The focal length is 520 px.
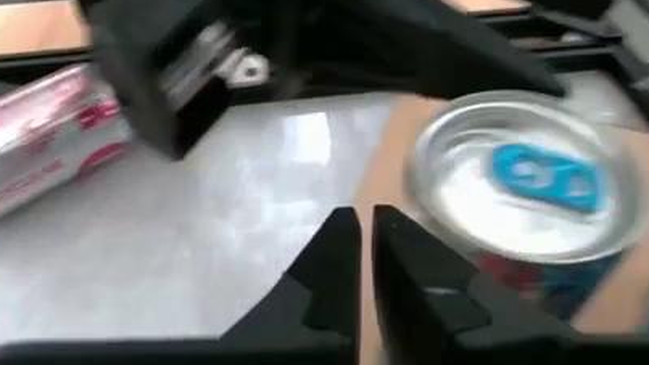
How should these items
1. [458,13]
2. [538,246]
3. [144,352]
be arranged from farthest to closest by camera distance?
1. [458,13]
2. [538,246]
3. [144,352]

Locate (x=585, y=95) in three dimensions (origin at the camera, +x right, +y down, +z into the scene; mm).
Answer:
(197, -66, 392)

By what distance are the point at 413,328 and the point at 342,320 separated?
0.02 m

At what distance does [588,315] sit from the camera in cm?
23.2

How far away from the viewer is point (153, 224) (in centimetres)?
32.3

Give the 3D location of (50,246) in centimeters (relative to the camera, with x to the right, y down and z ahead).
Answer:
(-16.7, 3.9, 31.3)

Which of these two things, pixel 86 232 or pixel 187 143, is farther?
pixel 86 232

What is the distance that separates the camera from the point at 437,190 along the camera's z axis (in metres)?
0.12

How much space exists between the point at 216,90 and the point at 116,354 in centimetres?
10.6

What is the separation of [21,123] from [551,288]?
0.30 meters

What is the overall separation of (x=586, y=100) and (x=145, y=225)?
32.6 centimetres

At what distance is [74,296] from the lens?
11.47 inches

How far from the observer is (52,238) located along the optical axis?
0.32 m

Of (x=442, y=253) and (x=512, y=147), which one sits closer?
(x=442, y=253)

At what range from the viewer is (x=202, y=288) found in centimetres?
29.5

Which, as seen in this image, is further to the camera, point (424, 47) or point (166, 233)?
point (166, 233)

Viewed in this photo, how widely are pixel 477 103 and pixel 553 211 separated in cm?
3.2

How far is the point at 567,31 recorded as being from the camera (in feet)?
1.42

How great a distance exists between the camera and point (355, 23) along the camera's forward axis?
0.13 metres

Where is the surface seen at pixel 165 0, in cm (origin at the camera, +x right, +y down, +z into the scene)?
(-3.3, -3.7, 10.3)

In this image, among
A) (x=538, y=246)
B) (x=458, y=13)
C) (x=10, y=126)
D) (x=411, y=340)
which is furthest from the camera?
(x=10, y=126)

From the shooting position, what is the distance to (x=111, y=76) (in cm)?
11.3

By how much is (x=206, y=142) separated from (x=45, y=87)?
0.358 ft
